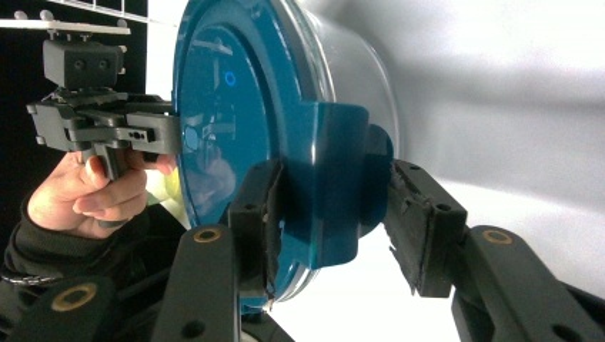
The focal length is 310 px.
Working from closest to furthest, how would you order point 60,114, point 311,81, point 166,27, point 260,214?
point 260,214, point 311,81, point 60,114, point 166,27

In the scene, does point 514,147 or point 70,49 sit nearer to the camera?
point 514,147

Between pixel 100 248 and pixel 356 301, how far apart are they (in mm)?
269

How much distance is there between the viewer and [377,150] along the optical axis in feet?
0.330

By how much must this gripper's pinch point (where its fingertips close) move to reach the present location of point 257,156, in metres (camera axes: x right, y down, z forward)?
(-0.025, -0.012, 0.001)

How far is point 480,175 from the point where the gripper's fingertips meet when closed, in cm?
6.4

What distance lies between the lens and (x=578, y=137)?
0.100 meters

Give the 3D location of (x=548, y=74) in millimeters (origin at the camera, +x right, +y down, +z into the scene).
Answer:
(84, -33, 105)

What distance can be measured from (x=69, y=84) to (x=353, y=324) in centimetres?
25.2

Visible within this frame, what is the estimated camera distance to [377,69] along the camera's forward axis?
0.157 m

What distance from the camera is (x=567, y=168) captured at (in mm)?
102

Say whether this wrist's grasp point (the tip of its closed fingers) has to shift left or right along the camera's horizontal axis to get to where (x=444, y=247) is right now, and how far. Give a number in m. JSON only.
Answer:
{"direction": "right", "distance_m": 0.024}

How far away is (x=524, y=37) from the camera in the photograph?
4.32 inches

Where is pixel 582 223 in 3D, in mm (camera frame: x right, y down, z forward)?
(91, 17, 100)

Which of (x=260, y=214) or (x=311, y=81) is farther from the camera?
(x=311, y=81)

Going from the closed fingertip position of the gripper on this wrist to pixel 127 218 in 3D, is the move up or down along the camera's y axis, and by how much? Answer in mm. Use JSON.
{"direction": "down", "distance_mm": 35}

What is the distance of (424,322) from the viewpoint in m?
0.145

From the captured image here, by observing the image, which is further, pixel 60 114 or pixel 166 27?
pixel 166 27

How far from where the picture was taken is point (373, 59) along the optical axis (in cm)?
16.0

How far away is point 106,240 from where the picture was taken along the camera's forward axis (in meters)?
0.312

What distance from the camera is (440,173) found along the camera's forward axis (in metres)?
0.137

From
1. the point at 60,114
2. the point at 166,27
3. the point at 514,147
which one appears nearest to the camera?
the point at 514,147

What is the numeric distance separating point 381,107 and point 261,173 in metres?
0.083

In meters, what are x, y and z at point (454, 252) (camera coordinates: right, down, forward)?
(0.035, 0.019, 0.071)

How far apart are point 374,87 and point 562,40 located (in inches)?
2.73

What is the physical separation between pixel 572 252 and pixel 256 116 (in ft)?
0.377

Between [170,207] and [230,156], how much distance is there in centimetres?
34.9
